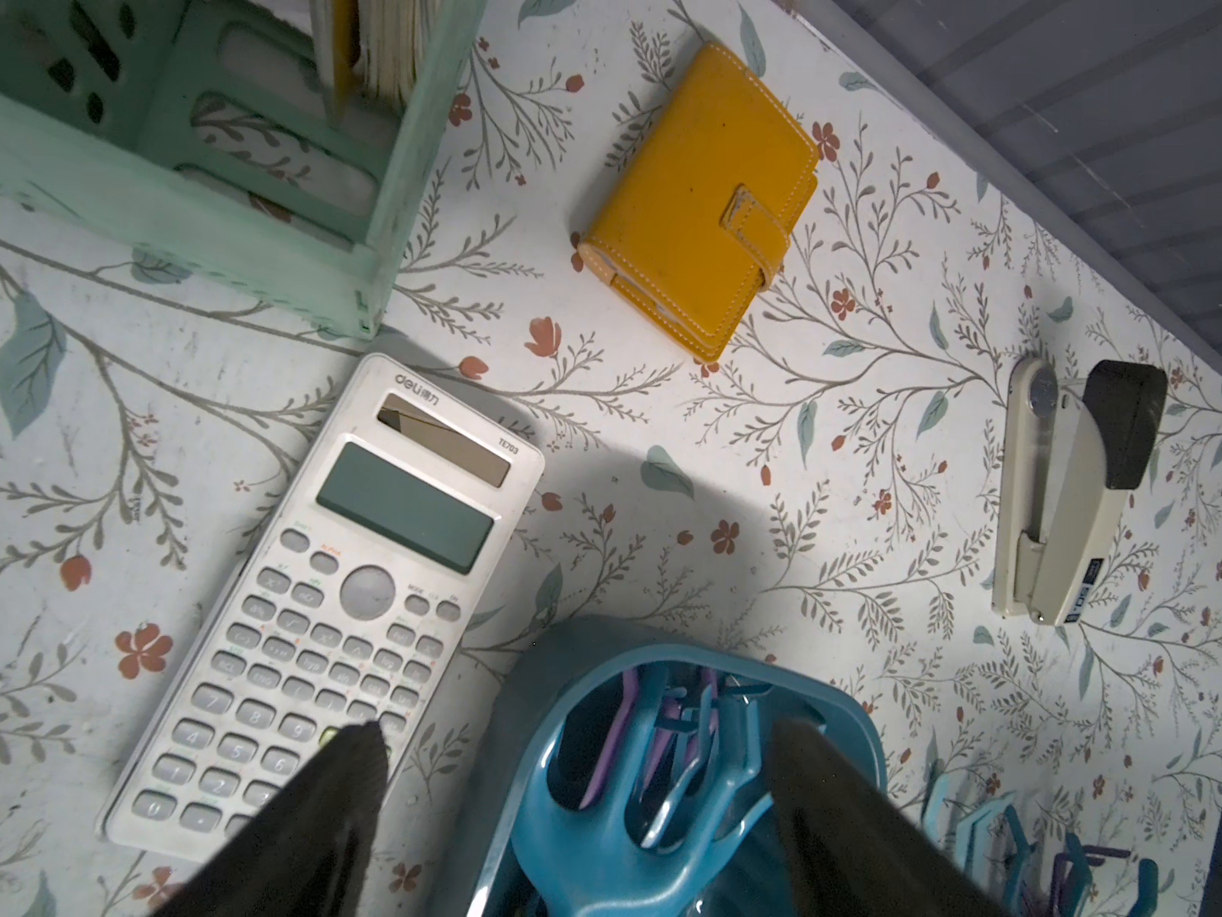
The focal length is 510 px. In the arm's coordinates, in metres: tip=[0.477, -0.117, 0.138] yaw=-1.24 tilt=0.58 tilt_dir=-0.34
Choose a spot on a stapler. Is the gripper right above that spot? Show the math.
Stapler: at (1077, 444)
Spot straight below the gripper: (462, 595)
Error right in the picture ≈ 0.342 m
Error up in the picture ≈ 0.053 m
Picture right, in the arm's axes = (cos(yaw), sin(yaw)) = (cos(-1.24), sin(-1.24)) = (0.325, -0.946)
Picture up, in the arm's axes = (-sin(yaw), cos(yaw)) = (0.946, 0.325)
Move = error right × picture right + error up × picture up = 0.342 × (0.325, -0.946) + 0.053 × (0.946, 0.325) = (0.161, -0.306) m
Goal = tip + move = (0.477, -0.117) + (0.161, -0.306) = (0.638, -0.423) m
Distance to move = √(0.161² + (-0.306)²) = 0.346 m
Lined up (within 0.02 m)? 0.346 ≥ 0.02, so no
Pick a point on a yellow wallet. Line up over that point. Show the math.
Yellow wallet: at (685, 243)
Spot straight below the gripper: (462, 595)
Error right in the picture ≈ 0.090 m
Error up in the picture ≈ 0.131 m
Picture right, in the arm's axes = (cos(yaw), sin(yaw)) = (cos(-1.24), sin(-1.24)) = (0.325, -0.946)
Picture up, in the arm's axes = (-sin(yaw), cos(yaw)) = (0.946, 0.325)
Move = error right × picture right + error up × picture up = 0.090 × (0.325, -0.946) + 0.131 × (0.946, 0.325) = (0.153, -0.043) m
Goal = tip + move = (0.477, -0.117) + (0.153, -0.043) = (0.630, -0.160) m
Distance to move = √(0.153² + (-0.043)²) = 0.159 m
Lined up before the move (within 0.02 m)? 0.159 ≥ 0.02, so no
